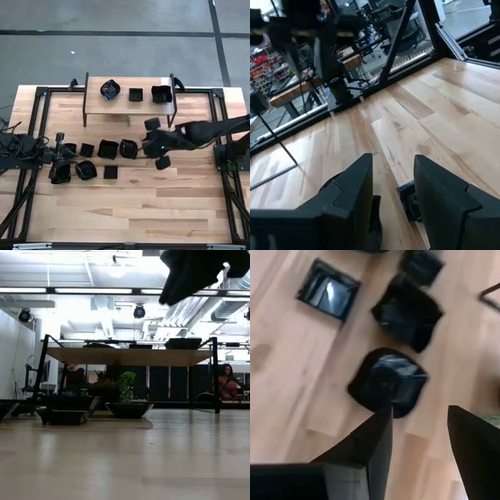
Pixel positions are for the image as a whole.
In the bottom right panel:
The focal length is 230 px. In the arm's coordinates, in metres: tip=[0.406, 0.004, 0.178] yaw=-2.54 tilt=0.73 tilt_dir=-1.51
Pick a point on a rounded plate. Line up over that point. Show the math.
Rounded plate: pixel (387, 380)
Where the gripper would land: (346, 424)
Gap right in the picture ≈ 0.043 m
Gap up in the picture ≈ 0.053 m
Picture right, in the arm's axes = (cos(yaw), sin(yaw)) = (cos(-2.54), sin(-2.54)) = (-0.824, -0.566)
Picture up, in the arm's axes = (-sin(yaw), cos(yaw)) = (0.566, -0.824)
Move = gap right * picture right + gap up * picture up = 0.043 * (-0.824, -0.566) + 0.053 * (0.566, -0.824) = (-0.005, -0.068) m
New position = tip + move = (0.406, 0.004) + (-0.005, -0.068) = (0.401, -0.064) m
Distance to move = sqrt((-0.005)^2 + (-0.068)^2) = 0.068 m
Lined up before the move (within 0.02 m)? 0.068 >= 0.02, so no
